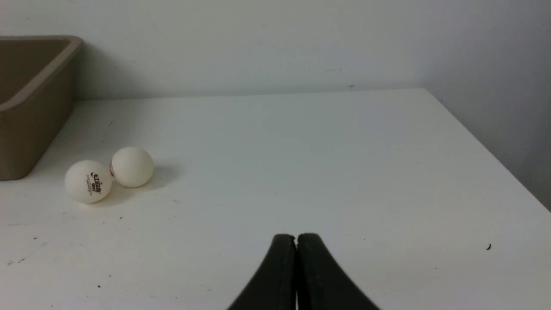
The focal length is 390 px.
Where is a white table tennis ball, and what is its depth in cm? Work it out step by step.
Pixel: (88, 181)
Edges: (81, 161), (95, 202)
Apparent size = √((95 − 81)² + (202 − 161)²) = 43 px
Physical size ≈ 4.0 cm
Depth = focal length × physical size ÷ apparent size = 390 × 4.0 ÷ 43 = 36.3 cm
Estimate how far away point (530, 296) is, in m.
0.300
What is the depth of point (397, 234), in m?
0.352
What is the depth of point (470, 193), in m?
0.403
